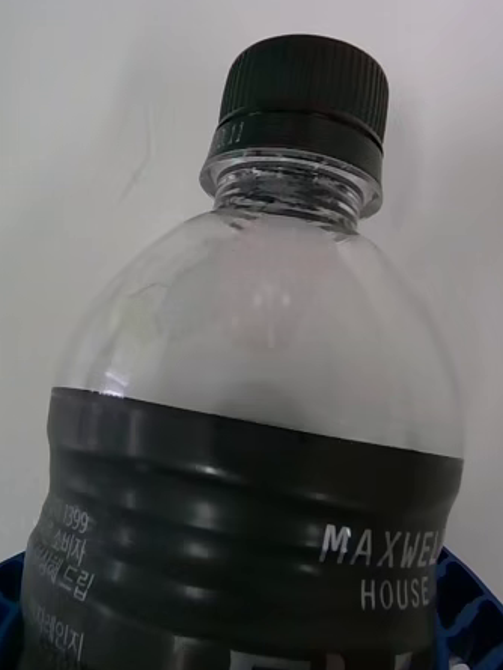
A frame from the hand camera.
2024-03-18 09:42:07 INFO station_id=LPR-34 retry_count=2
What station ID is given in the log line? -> LPR-34
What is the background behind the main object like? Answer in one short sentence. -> It is a plain, pale whitish-grey surface, with something blue showing at the bottom corners.
Need depth of the spot at pixel (402, 17) from the camera. Measure in metres. Return JSON. -> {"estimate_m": 0.148}
In terms of distance to the camera, which is greater: the spot at pixel (23, 538) or the bottle @ (253, 469)? Return JSON. -> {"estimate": "spot at pixel (23, 538)"}
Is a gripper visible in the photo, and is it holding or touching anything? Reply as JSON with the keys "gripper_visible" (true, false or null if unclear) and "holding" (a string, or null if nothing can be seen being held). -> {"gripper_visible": null, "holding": null}
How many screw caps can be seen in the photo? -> Just one
What distance separates the spot at pixel (232, 606) from the camera (metres)? Return JSON. -> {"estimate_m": 0.075}
